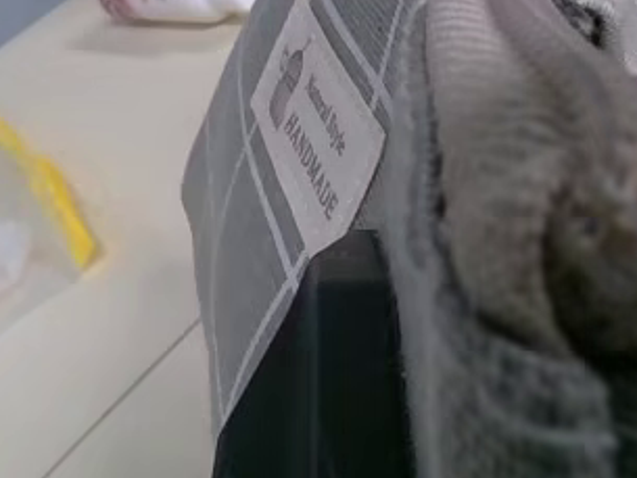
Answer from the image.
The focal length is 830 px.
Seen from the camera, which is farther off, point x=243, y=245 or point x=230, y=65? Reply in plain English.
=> Point x=230, y=65 is further.
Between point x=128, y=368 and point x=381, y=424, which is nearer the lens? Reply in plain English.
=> The closer one is point x=381, y=424.
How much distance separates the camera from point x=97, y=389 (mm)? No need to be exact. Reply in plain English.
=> It's about 244 mm away.
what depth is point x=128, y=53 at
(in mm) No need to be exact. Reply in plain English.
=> Depth: 451 mm.
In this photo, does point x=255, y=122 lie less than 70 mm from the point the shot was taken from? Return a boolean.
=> False
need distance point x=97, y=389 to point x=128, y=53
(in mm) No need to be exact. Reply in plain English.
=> Around 257 mm, point to point.
